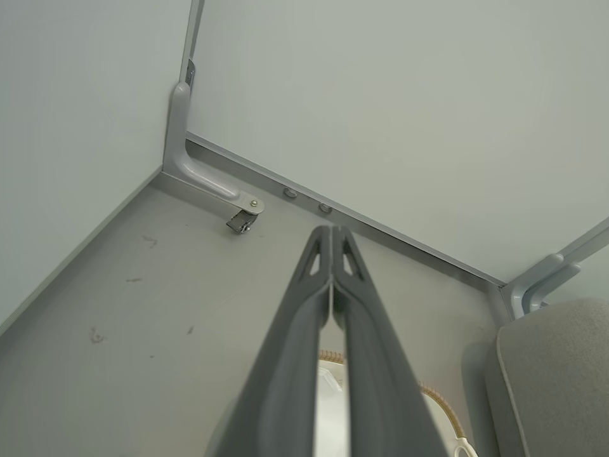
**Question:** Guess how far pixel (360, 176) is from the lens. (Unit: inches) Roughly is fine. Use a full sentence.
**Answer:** The depth of pixel (360, 176) is 27 inches.

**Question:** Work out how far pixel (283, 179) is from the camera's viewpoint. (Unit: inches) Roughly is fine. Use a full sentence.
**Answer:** The distance from the camera to pixel (283, 179) is 29 inches.

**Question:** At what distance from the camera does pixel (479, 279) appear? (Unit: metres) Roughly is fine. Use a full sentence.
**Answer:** From where the picture was taken, pixel (479, 279) is about 0.93 metres away.

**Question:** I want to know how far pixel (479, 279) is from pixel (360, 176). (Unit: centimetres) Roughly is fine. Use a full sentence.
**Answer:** The straight-line distance between pixel (479, 279) and pixel (360, 176) is 56 centimetres.

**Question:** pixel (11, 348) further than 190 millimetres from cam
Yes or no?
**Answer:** Yes.

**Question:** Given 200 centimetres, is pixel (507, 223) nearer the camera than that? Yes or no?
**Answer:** Yes.

